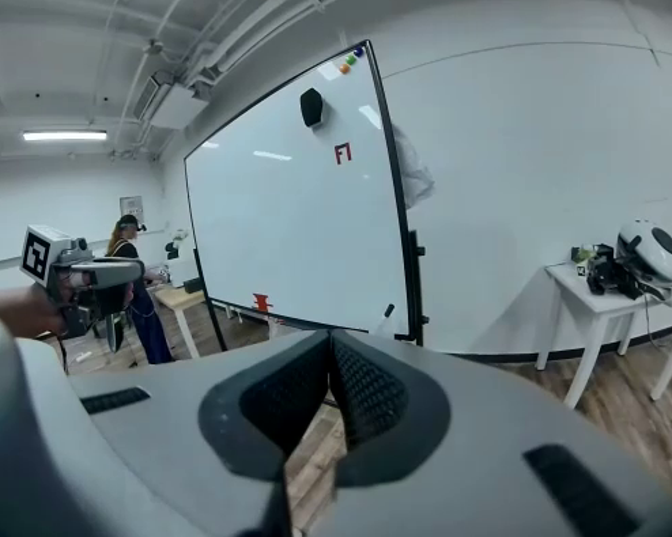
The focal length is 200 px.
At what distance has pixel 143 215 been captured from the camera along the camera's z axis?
313.0 cm

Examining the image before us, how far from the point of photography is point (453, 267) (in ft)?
4.26

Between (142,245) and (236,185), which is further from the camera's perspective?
(142,245)

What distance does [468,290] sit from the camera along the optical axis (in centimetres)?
129.4

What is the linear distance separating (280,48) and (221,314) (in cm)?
347.7

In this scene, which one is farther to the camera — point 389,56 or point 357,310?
point 389,56

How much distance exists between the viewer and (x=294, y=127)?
57.4 cm

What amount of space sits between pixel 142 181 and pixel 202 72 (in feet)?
10.43

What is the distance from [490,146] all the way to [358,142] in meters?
1.07

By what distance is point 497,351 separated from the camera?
130.5 cm

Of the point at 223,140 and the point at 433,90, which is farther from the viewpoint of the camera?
the point at 433,90

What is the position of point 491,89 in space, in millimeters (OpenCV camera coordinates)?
(1008, -1064, 800)

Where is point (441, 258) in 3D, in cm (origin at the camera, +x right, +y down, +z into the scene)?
(71.9, -4.9, 132.5)

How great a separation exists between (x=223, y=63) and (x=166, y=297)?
7.549 feet

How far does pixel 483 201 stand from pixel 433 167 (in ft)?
1.27

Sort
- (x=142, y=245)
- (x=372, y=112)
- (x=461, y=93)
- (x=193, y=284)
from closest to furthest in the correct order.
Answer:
(x=372, y=112)
(x=461, y=93)
(x=193, y=284)
(x=142, y=245)

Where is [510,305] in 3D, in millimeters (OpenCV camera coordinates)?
(1180, 291, 1177)

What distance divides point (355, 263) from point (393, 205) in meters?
0.20

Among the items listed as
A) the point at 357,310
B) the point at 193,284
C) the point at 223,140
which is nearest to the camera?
the point at 357,310

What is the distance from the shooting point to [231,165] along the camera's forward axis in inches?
30.24

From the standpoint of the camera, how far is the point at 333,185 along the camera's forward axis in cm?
57.7

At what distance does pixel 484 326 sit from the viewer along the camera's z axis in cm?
130.5

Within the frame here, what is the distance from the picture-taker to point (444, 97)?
0.96 metres
